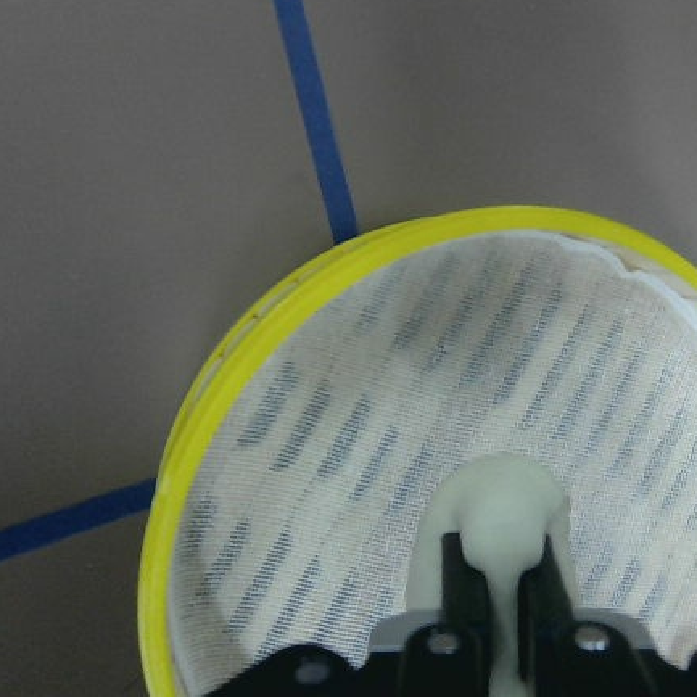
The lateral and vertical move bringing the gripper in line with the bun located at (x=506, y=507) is 0.1 in right and 0.7 in up.
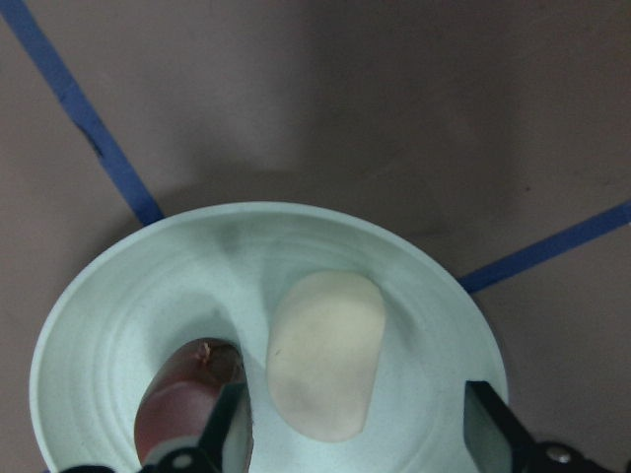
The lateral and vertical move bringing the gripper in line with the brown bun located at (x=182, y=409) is 2.5 in left and 0.3 in down.
